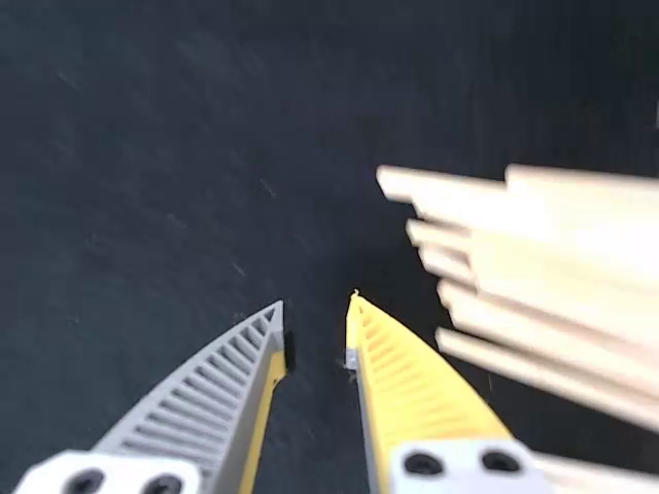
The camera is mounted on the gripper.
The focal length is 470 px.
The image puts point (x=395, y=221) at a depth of 5.9 in.
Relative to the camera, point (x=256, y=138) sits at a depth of 5.9 in.
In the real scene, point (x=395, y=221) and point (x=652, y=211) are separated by 3.1 in, point to point.
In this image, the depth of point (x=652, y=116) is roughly 5.8 in.
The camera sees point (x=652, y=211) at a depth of 5.7 in.
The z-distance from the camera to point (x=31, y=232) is 6.0 in.
